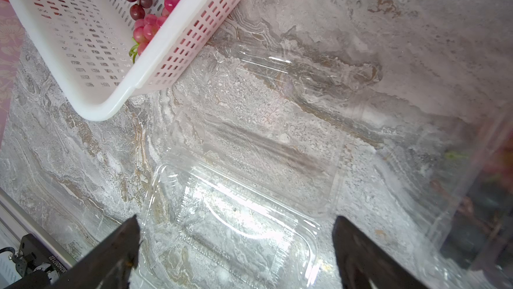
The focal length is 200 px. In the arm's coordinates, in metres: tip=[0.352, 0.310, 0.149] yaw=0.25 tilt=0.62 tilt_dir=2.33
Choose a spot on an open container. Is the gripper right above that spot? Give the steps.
Open container: at (225, 233)
Going straight down, the gripper lands at: (273, 173)
Offset right in the image ≈ -0.060 m
Offset up in the image ≈ -0.072 m
Image right, in the arm's axes = (cos(yaw), sin(yaw)) = (cos(0.25), sin(0.25)) = (0.969, 0.247)
Image up, in the arm's axes = (-sin(yaw), cos(yaw)) = (-0.247, 0.969)
Move = offset right × image right + offset up × image up = -0.060 × (0.969, 0.247) + (-0.072) × (-0.247, 0.969) = (-0.040, -0.085) m
Goal = tip + move = (0.352, 0.310) + (-0.040, -0.085) = (0.312, 0.225) m
Distance to move = √((-0.040)² + (-0.085)²) = 0.094 m
Lined up (within 0.02 m)? 0.094 ≥ 0.02, so no
